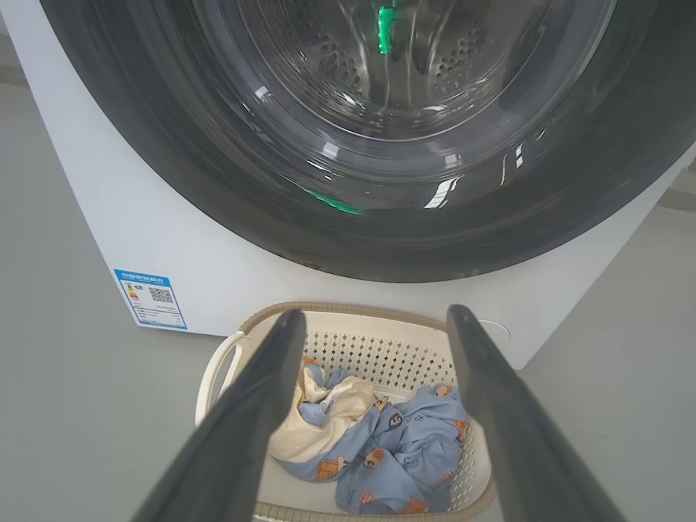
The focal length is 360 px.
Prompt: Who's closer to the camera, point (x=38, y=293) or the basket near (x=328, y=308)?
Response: the basket near (x=328, y=308)

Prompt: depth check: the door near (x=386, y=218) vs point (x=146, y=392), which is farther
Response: point (x=146, y=392)

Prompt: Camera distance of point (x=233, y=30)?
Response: approx. 27.7 centimetres

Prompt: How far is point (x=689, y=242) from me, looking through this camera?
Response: approx. 89.5 centimetres

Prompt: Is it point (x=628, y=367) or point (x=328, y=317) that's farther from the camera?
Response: point (x=628, y=367)

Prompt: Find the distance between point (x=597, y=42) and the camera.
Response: approx. 22.4 centimetres

